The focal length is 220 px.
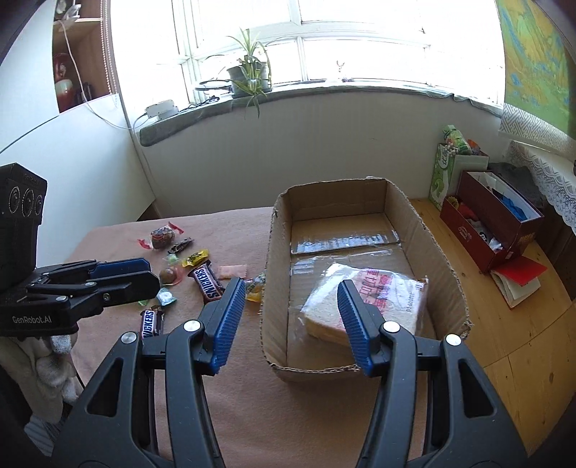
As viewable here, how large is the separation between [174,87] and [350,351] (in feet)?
5.049

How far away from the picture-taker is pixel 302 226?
1.149 feet

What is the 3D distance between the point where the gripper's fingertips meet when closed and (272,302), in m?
0.080

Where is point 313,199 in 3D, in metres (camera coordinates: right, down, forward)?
(0.037, -0.044, 0.345)

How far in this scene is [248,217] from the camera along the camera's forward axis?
1.306ft

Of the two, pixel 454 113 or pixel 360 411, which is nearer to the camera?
pixel 360 411

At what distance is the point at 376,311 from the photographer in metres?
0.083

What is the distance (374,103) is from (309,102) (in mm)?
216

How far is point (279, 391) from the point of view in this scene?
6.55 inches

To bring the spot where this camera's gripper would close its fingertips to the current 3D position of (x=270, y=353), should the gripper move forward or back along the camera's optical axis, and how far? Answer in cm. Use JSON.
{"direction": "forward", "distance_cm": 2.4}

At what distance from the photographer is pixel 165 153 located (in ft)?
2.436

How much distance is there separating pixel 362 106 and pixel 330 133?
0.147 m

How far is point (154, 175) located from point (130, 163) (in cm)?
12.4

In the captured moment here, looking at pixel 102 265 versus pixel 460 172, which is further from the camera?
pixel 460 172

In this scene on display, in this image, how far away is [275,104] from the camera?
634 millimetres

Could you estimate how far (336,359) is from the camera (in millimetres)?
183

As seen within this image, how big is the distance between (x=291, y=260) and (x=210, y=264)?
0.382 ft

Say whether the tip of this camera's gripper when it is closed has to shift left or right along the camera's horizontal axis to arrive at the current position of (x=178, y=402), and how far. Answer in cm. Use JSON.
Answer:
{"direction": "left", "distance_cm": 3.0}

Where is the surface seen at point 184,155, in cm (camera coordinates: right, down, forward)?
(-40.1, -27.3, 74.9)

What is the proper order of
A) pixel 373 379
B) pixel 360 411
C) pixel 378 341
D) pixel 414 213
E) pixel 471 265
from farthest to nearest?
pixel 471 265 → pixel 414 213 → pixel 373 379 → pixel 360 411 → pixel 378 341

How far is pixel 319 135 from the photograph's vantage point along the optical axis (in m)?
0.693

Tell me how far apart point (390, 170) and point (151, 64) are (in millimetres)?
1237

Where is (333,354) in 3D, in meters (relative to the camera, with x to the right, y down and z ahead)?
(0.043, 0.123, 0.188)

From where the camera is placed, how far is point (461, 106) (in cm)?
54.3

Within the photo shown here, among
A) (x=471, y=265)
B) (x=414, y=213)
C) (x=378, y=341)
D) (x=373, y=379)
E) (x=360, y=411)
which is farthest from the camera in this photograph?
(x=471, y=265)

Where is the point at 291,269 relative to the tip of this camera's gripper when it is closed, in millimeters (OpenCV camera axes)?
(2, 18, 157)

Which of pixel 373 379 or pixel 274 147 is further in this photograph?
pixel 274 147
